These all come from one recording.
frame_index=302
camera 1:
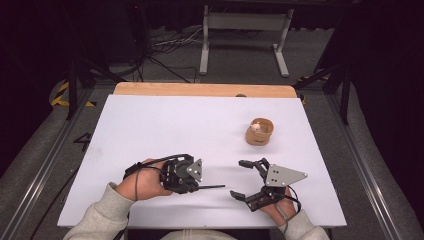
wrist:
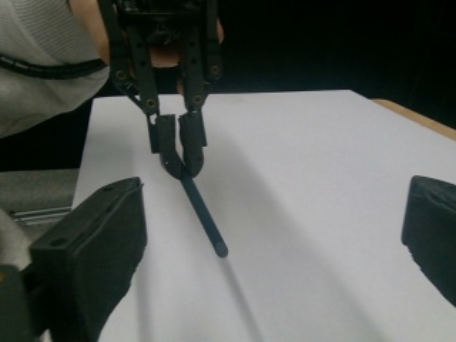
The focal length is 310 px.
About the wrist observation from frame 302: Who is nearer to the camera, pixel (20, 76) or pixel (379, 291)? pixel (379, 291)
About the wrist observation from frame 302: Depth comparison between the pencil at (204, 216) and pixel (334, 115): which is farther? pixel (334, 115)
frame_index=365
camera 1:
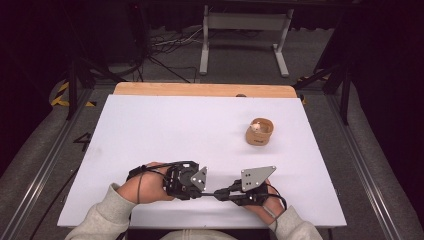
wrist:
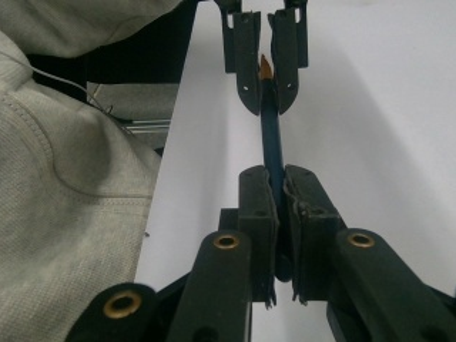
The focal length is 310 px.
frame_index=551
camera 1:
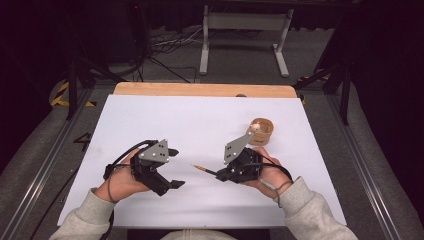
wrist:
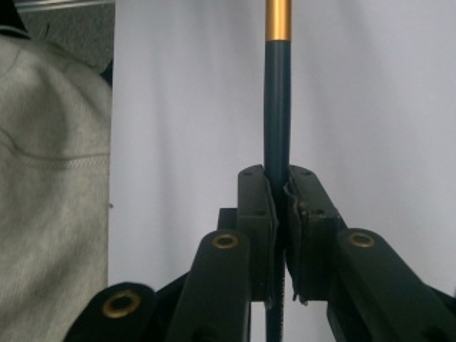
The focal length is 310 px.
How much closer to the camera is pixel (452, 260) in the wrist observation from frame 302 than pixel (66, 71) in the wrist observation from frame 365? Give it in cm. 27.3
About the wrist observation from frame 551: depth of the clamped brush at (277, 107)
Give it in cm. 8.4
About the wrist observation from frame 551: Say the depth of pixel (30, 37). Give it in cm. 35.0
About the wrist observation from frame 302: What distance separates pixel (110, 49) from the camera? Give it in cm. 17.7
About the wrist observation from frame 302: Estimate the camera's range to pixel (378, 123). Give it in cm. 48.3
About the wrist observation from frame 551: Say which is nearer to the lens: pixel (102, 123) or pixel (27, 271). pixel (27, 271)
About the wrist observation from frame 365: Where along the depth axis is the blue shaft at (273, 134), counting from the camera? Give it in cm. 10.4
